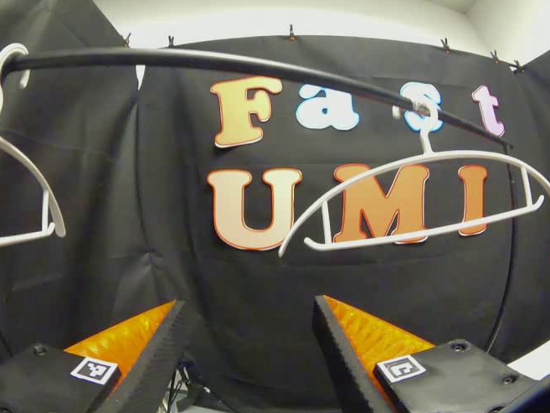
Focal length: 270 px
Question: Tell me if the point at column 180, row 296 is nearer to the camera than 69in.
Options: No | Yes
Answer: Yes

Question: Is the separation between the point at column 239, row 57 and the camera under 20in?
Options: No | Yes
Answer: Yes

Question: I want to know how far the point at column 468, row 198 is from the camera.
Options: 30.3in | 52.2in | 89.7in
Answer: 30.3in

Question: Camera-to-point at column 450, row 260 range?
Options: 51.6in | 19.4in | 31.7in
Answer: 31.7in

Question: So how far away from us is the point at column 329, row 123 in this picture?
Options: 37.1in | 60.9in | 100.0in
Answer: 37.1in

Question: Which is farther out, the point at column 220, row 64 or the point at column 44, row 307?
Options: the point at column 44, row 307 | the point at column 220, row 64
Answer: the point at column 44, row 307

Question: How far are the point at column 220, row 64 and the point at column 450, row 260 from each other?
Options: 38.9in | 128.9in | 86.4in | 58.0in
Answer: 38.9in

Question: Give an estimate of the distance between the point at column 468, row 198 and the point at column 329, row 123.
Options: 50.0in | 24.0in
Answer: 24.0in

